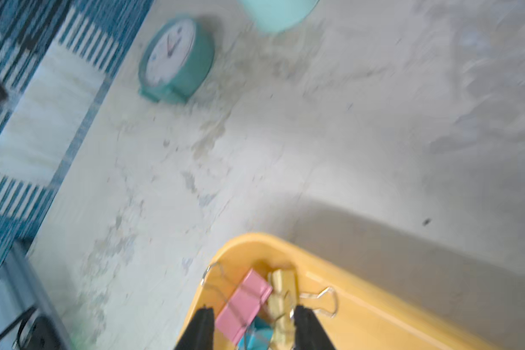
Prompt: How far is the fingertip position from the pink folding binder clip in cm? Reply in plain English.
Response: It measures 15.8 centimeters.

